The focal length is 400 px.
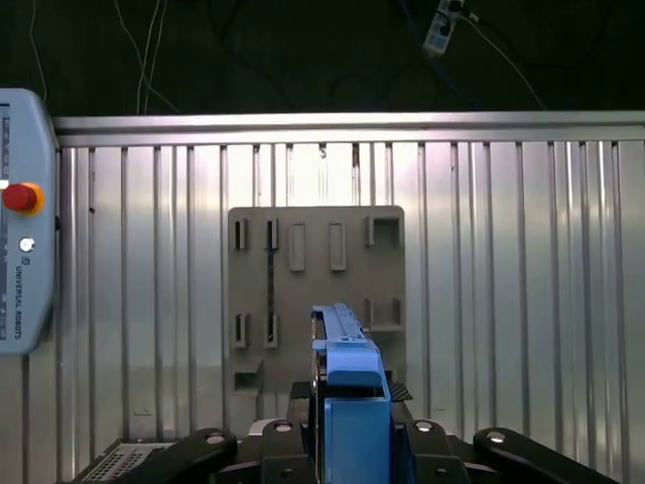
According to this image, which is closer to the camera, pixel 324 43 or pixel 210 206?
pixel 210 206

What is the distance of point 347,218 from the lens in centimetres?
47.2

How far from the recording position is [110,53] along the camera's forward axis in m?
1.344

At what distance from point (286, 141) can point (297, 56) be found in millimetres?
990

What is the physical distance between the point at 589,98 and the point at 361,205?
1.293 m

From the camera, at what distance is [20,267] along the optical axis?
0.437 meters

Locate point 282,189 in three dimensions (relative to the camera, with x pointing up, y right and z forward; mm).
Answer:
(69, -45, 481)

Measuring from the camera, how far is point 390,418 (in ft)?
0.410

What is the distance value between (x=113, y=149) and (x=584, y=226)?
58.1cm

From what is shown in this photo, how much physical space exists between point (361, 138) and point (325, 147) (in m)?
0.045

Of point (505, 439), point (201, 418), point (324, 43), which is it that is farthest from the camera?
point (324, 43)

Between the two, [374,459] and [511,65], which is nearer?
[374,459]

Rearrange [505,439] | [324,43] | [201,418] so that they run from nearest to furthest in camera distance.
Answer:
1. [505,439]
2. [201,418]
3. [324,43]

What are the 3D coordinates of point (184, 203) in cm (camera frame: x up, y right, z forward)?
(5.2, -16.2, 48.0)

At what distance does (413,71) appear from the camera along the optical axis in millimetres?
1328

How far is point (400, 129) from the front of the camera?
0.487m

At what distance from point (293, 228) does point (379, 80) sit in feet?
3.418

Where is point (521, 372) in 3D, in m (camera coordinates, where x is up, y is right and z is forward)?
(-0.152, 0.243, 0.478)

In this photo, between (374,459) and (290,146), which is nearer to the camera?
(374,459)

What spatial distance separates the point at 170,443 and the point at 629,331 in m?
0.563

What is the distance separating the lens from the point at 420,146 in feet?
1.609

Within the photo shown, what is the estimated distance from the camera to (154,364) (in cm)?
47.5

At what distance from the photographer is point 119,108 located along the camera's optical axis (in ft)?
4.387
